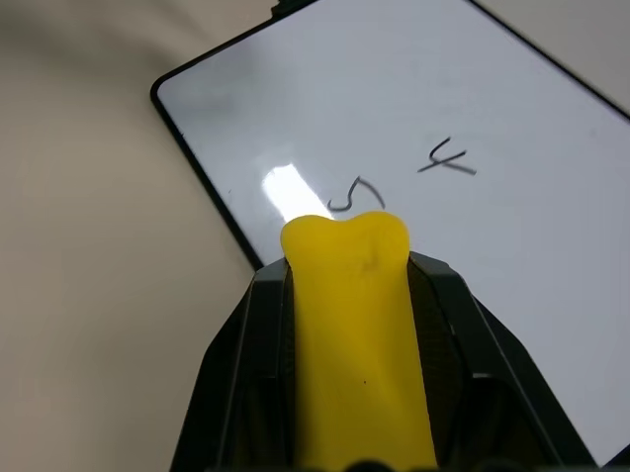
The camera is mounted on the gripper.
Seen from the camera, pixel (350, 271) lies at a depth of 0.09 meters.
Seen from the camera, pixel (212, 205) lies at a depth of 0.21 meters.
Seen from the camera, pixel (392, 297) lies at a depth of 0.09 meters.
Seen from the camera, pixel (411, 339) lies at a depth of 0.09 meters.
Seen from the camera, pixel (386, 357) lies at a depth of 0.08 meters.
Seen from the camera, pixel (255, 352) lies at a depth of 0.06 meters.
